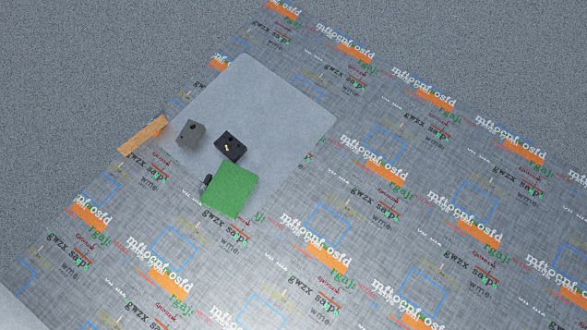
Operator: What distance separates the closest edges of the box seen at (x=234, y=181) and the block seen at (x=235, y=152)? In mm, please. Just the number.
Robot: 8
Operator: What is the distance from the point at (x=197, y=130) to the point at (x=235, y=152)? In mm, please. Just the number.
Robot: 120
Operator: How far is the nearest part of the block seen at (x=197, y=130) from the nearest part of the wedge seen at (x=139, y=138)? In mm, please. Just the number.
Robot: 61
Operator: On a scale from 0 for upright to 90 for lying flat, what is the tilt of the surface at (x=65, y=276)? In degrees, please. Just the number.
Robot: 90
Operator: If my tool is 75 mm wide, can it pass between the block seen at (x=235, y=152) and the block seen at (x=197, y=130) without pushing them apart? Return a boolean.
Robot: False
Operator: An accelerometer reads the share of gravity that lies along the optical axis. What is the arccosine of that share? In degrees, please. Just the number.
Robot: 20
